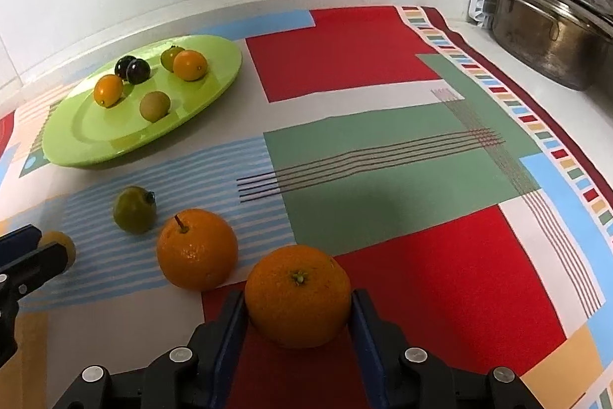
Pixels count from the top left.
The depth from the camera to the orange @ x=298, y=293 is 10.1 cm.
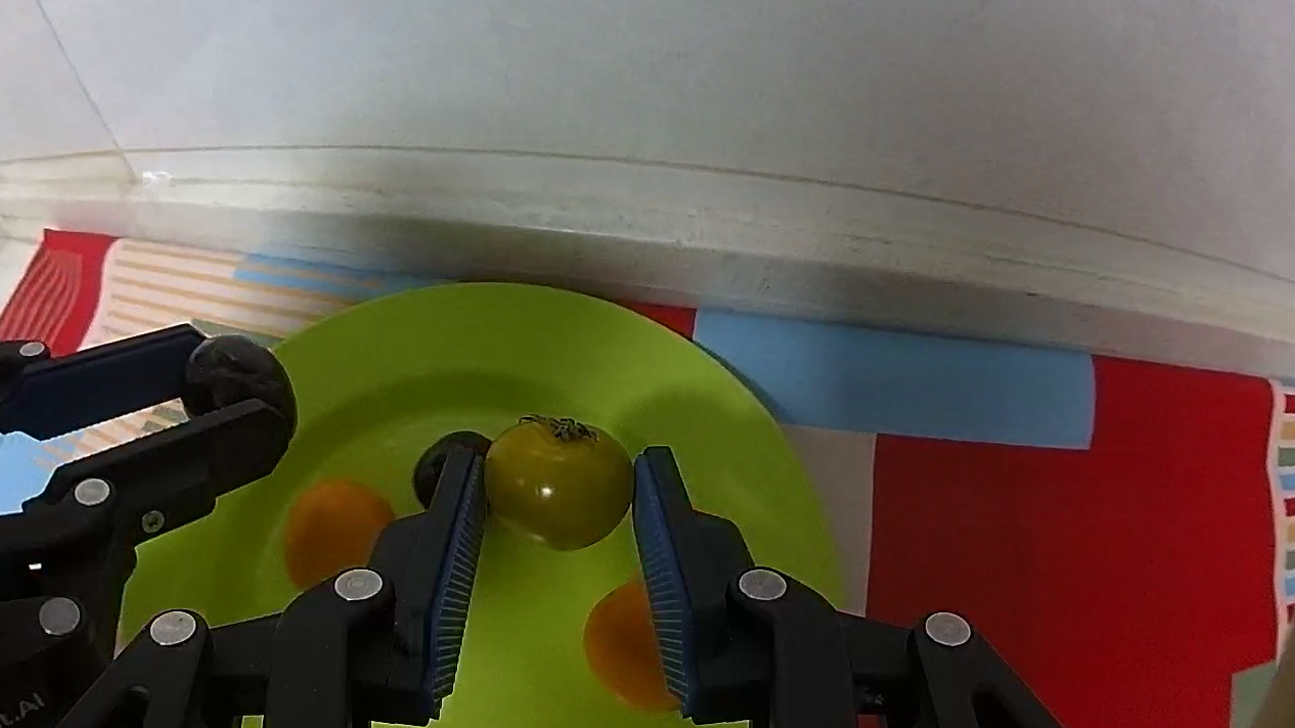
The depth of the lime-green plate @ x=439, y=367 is 20.6 cm.
